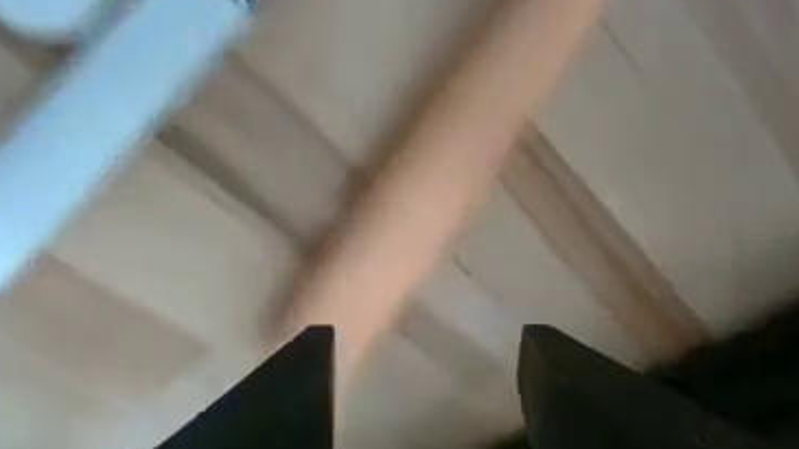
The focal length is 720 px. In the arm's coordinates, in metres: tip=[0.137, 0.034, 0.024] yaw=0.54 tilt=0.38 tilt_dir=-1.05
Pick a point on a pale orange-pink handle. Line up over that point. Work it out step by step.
Pale orange-pink handle: at (403, 224)
Spot straight below the gripper: (435, 205)
Offset right in the image ≈ -0.006 m
Offset up in the image ≈ -0.004 m
Image right, in the arm's axes = (cos(yaw), sin(yaw)) = (cos(0.54), sin(0.54)) = (0.858, 0.514)
Image up, in the arm's axes = (-sin(yaw), cos(yaw)) = (-0.514, 0.858)
Move = offset right × image right + offset up × image up = -0.006 × (0.858, 0.514) + (-0.004) × (-0.514, 0.858) = (-0.003, -0.007) m
Target = tip + move = (0.137, 0.034) + (-0.003, -0.007) = (0.134, 0.027) m
Distance to move = √((-0.003)² + (-0.007)²) = 0.008 m
Lined up before moving (within 0.02 m)? 0.008 < 0.02, so yes
